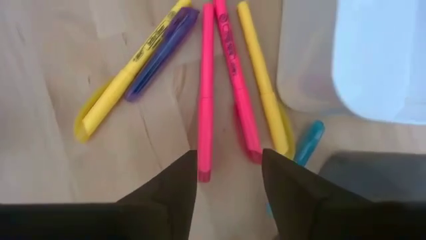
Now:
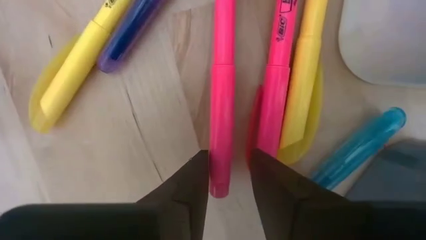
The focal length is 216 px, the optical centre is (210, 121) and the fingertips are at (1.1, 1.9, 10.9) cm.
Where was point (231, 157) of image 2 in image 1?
[212, 153]
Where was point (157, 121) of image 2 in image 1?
[162, 133]
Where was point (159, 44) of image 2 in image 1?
[164, 84]
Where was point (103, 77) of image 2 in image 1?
[126, 105]
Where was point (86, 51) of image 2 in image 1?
[118, 87]
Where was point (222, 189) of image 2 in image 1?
[207, 176]
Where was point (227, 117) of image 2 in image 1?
[209, 129]
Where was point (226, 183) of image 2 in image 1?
[209, 172]
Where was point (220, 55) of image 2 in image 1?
[205, 91]
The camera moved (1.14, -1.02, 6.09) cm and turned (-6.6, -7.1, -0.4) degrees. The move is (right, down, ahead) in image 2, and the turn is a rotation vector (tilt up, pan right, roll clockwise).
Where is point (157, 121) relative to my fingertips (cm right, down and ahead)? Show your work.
Match in image 1: (162, 133)
Lens distortion: small
Without the rotation = (162, 133) rotated by (6.6, 7.1, 0.4) degrees = (189, 108)
Shift in x = 189 - 157 = 32 px
Pixels from centre = 189 - 210 = -21 px
Depth = (focal length * move right - pixels from centre * move ahead) / shift = (216 * 1.14 - (-21) * 6.09) / 32 = (246.24 - (-127.89)) / 32 = 374.13 / 32 = 11.7 cm
Right of the camera = (x - centre x) * depth / focal length = (157 - 210) * 11.7 / 216 = -2.9 cm
Down from the camera = (y - centre y) * depth / focal length = (121 - 121) * 11.7 / 216 = 0.0 cm
From the fingertips = (right, down, depth) - fingertips = (-2.9, 0.0, 11.7) - (1.1, 1.9, 10.9) = (-4.0, -1.9, 0.8) cm
Between the fingers? maybe
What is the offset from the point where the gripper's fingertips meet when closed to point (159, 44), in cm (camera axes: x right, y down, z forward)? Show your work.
Match in image 1: (164, 84)
Lens distortion: small
Without the rotation = (164, 84) rotated by (6.6, 7.1, 0.4) degrees = (191, 58)
Shift in x = 191 - 159 = 32 px
Pixels from centre = 191 - 210 = -19 px
Depth = (focal length * move right - pixels from centre * move ahead) / shift = (216 * 1.14 - (-19) * 6.09) / 32 = (246.24 - (-115.71)) / 32 = 361.95 / 32 = 11.3 cm
Right of the camera = (x - centre x) * depth / focal length = (159 - 210) * 11.3 / 216 = -2.7 cm
Down from the camera = (y - centre y) * depth / focal length = (44 - 121) * 11.3 / 216 = -4.0 cm
From the fingertips = (right, down, depth) - fingertips = (-2.7, -4.0, 11.3) - (1.1, 1.9, 10.9) = (-3.8, -5.9, 0.4) cm
Between the fingers? no
